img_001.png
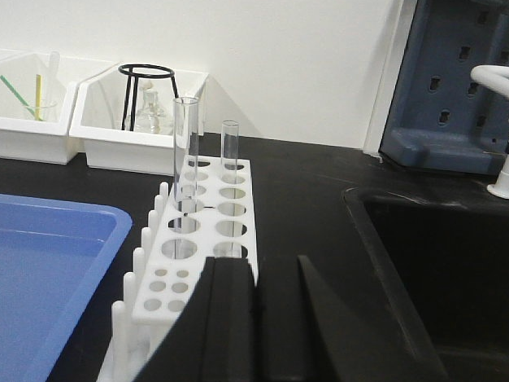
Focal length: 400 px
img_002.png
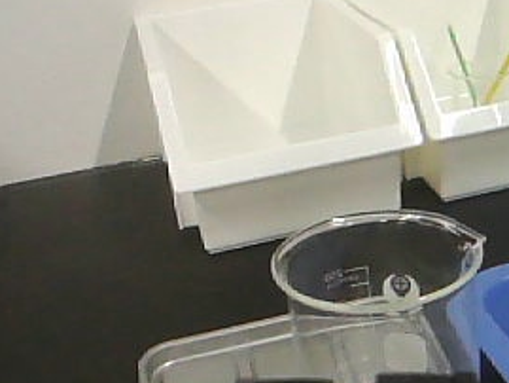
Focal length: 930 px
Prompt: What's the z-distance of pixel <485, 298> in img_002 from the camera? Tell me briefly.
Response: Pixel <485, 298> in img_002 sits 427 mm from the camera.

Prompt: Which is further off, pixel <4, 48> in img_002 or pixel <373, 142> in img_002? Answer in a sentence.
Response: For pixel <4, 48> in img_002 versus pixel <373, 142> in img_002, the deeper object is pixel <4, 48> in img_002.

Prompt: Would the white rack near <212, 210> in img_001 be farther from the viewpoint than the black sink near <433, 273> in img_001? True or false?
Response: false

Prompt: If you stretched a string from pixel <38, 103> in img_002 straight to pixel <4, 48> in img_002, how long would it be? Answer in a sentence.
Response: Pixel <4, 48> in img_002 lies at a distance from pixel <38, 103> in img_002 of about 47 mm.

